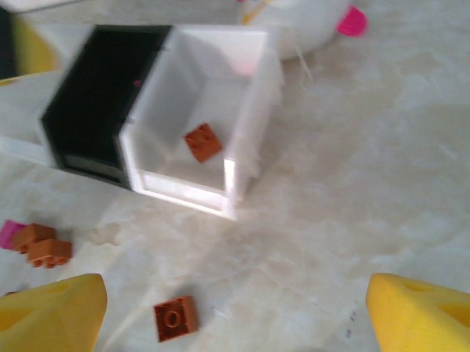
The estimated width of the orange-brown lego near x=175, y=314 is four centimetres.
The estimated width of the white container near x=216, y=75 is thirteen centimetres.
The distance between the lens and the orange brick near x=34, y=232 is thirty-three centimetres.
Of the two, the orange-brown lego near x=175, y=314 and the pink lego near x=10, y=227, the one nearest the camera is the orange-brown lego.
